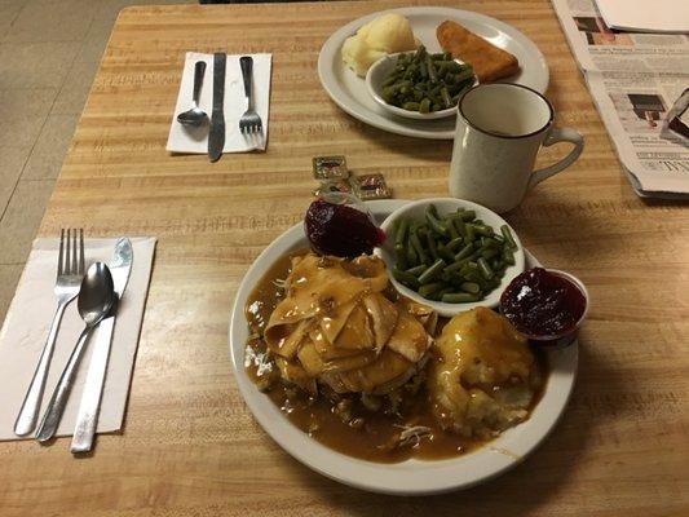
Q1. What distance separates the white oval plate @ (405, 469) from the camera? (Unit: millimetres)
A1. In camera coordinates, the white oval plate @ (405, 469) has a depth of 620 mm.

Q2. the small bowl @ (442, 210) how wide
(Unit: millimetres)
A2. The physical width of the small bowl @ (442, 210) comes out to 113 mm.

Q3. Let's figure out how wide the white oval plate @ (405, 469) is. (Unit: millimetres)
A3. The estimated width of the white oval plate @ (405, 469) is 208 mm.

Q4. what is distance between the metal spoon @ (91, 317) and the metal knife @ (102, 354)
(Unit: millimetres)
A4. The segment joining the metal spoon @ (91, 317) and the metal knife @ (102, 354) has a length of 36 mm.

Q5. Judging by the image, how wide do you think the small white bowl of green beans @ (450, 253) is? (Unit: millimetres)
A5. From the image, the width of the small white bowl of green beans @ (450, 253) is estimated at 109 mm.

